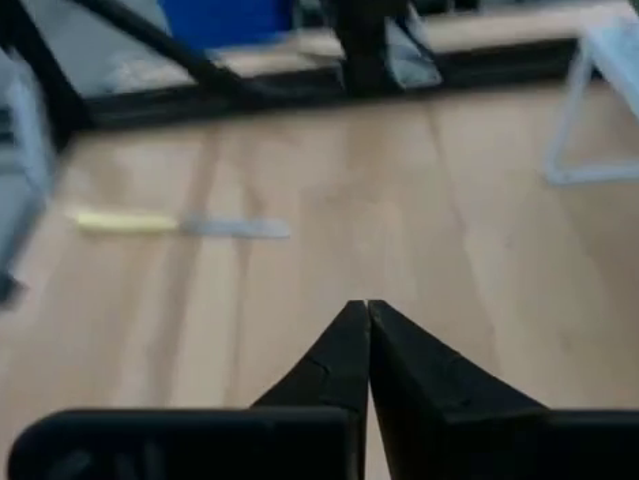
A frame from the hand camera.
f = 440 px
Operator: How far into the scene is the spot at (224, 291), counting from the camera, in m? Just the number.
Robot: 0.370
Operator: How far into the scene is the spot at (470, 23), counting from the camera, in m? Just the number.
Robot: 0.593
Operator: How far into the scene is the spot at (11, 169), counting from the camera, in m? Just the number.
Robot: 1.954
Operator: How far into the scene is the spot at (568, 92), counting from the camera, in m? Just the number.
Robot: 0.343
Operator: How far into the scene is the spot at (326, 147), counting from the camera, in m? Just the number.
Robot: 0.473
